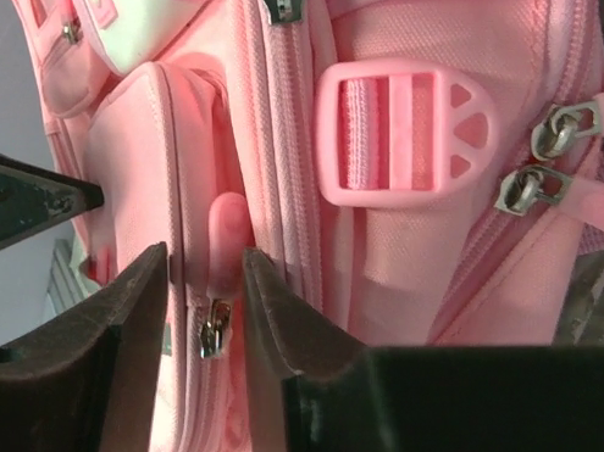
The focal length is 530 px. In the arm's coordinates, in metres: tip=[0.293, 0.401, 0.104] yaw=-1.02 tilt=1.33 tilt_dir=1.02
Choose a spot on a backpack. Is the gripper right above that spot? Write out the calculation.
Backpack: at (331, 100)
Going straight down, the gripper lands at: (204, 255)
Error right in the picture ≈ 0.042 m
Error up in the picture ≈ 0.034 m
Picture right, in the arm's axes = (cos(yaw), sin(yaw)) = (cos(-1.02), sin(-1.02)) = (0.523, -0.852)
Picture up, in the arm's axes = (-sin(yaw), cos(yaw)) = (0.852, 0.523)
Move = error right × picture right + error up × picture up = 0.042 × (0.523, -0.852) + 0.034 × (0.852, 0.523) = (0.051, -0.018) m
New position = tip + move = (0.293, 0.401) + (0.051, -0.018) = (0.344, 0.383) m
Length of the move = √(0.051² + (-0.018)²) = 0.054 m
Lined up (within 0.02 m)? 0.054 ≥ 0.02, so no
